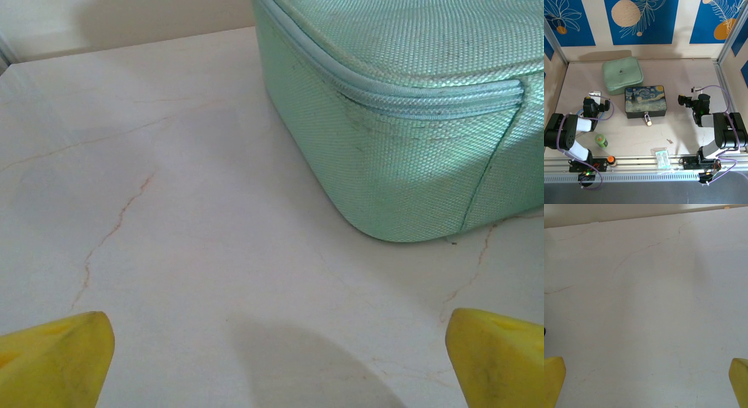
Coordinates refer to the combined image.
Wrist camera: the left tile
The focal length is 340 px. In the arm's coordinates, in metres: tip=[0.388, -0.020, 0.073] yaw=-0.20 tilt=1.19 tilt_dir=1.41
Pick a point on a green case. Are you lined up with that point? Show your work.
Green case: at (399, 127)
Where the gripper would land if lowered vertically: (292, 383)
Error right in the picture ~ 0.047 m
Error up in the picture ~ 0.064 m
Picture right, in the arm's axes = (cos(yaw), sin(yaw)) = (cos(-0.20), sin(-0.20)) = (0.980, -0.199)
Picture up, in the arm's axes = (-sin(yaw), cos(yaw)) = (0.199, 0.980)
Move = error right * picture right + error up * picture up = 0.047 * (0.980, -0.199) + 0.064 * (0.199, 0.980) = (0.059, 0.053) m
New position = tip + move = (0.388, -0.020) + (0.059, 0.053) = (0.447, 0.033) m
Distance to move = sqrt(0.059**2 + 0.053**2) = 0.079 m
Lined up (within 0.02 m)? 0.079 >= 0.02, so no
